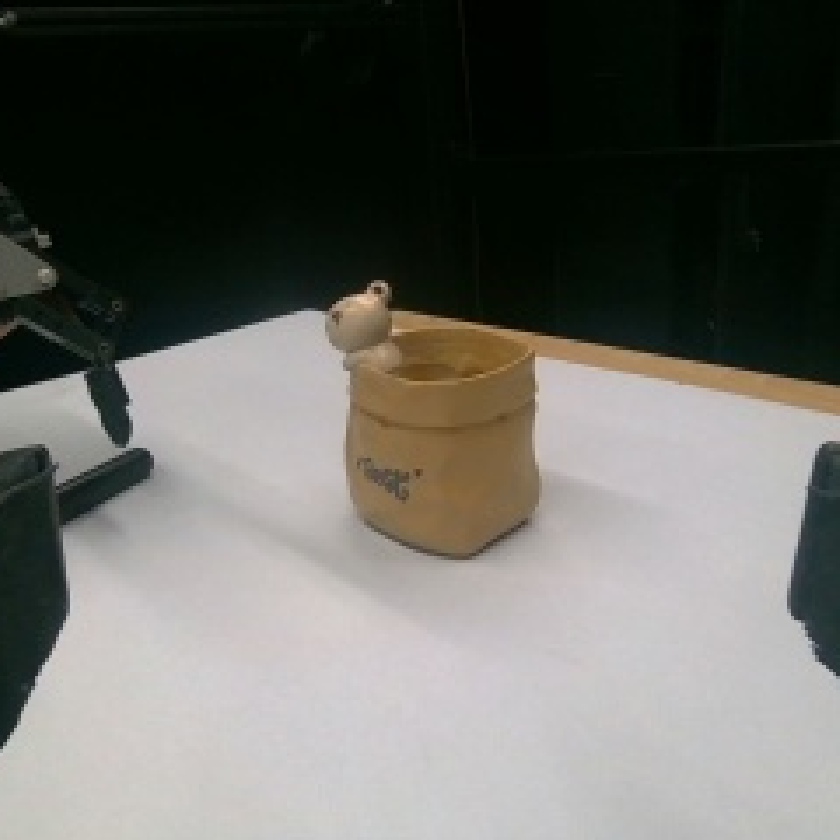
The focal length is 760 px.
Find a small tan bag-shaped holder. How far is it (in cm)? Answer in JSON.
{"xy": [442, 418], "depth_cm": 28.7}
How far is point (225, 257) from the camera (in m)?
1.35
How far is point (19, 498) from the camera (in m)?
0.08
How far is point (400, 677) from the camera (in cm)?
24.8
